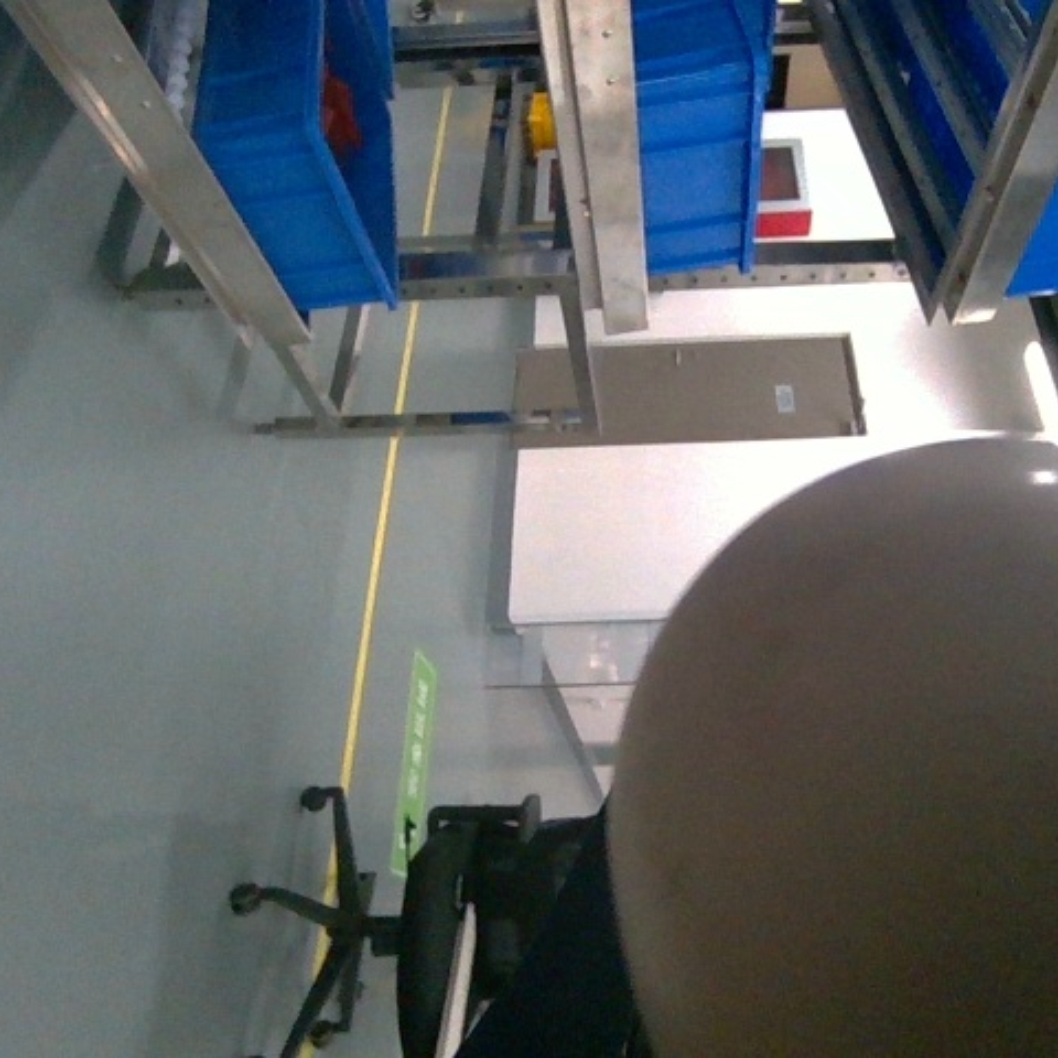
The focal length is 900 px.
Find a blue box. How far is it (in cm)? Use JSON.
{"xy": [688, 93], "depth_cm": 99.5}
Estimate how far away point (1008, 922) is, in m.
0.071
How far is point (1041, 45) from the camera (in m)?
0.874
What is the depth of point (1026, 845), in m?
0.072
